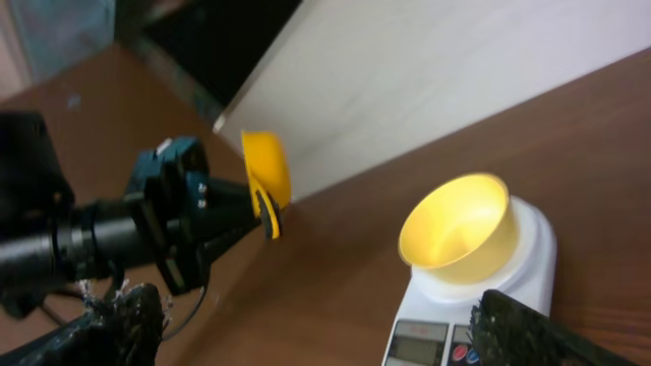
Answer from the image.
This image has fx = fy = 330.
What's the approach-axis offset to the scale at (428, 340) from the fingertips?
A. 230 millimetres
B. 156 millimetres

B. 156 millimetres

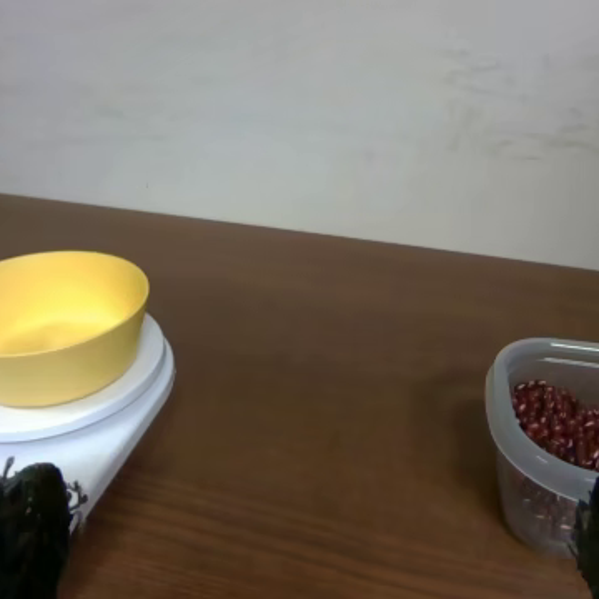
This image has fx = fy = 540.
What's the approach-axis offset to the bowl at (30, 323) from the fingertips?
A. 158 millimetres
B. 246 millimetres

B. 246 millimetres

